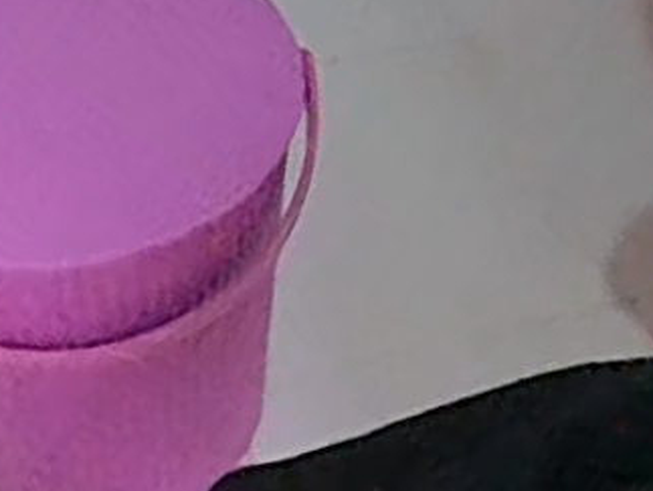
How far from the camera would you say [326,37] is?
1.329m

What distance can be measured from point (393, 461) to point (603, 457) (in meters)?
0.050

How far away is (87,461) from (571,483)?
0.497 meters

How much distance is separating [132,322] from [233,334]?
0.342 feet

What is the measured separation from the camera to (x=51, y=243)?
1.939 feet

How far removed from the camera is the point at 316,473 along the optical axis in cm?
31.7

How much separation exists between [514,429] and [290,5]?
105.6 cm

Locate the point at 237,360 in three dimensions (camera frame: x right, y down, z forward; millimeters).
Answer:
(-50, 65, 733)

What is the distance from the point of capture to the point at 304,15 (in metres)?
1.324

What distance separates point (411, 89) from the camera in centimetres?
132.5

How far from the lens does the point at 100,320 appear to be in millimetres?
619

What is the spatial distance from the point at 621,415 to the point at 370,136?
1.056m

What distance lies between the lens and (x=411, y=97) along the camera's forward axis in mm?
1327

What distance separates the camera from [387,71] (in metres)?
1.326

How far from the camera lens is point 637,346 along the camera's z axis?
3.002 ft

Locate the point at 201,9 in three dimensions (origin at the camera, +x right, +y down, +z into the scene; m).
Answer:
(-0.066, -0.125, 0.699)

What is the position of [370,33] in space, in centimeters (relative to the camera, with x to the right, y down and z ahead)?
(4.4, -21.0, 131.5)

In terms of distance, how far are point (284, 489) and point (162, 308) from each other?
319mm
